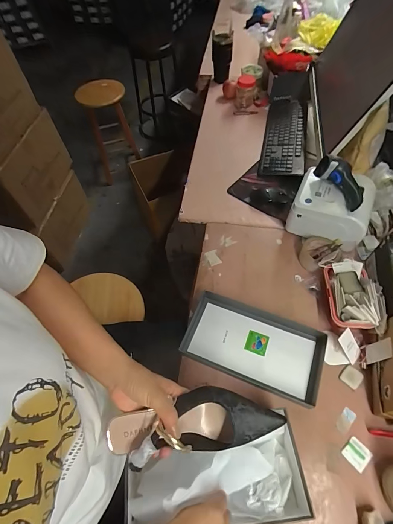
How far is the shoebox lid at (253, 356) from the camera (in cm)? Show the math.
Edge pixels: (190, 320), (321, 373)
Real size parallel to the image plane ≈ 33.0 cm
Size in pixels = √((321 - 190)² + (373 - 320)²) = 141 px
Focal length ≈ 280 px
Depth = focal length × real size / size in pixels = 280 × 33.0 / 141 = 65.5 cm
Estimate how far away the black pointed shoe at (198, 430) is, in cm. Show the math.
Edge pixels: (108, 426), (286, 419)
Real size parallel to the image plane ≈ 25.0 cm
Size in pixels = √((286 - 108)² + (426 - 419)²) = 178 px
Depth = focal length × real size / size in pixels = 280 × 25.0 / 178 = 39.3 cm
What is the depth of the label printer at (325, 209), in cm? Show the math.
Edge pixels: (295, 195), (370, 217)
Real size parallel to the image plane ≈ 22.0 cm
Size in pixels = √((370 - 295)² + (217 - 195)²) = 78 px
Depth = focal length × real size / size in pixels = 280 × 22.0 / 78 = 79.0 cm
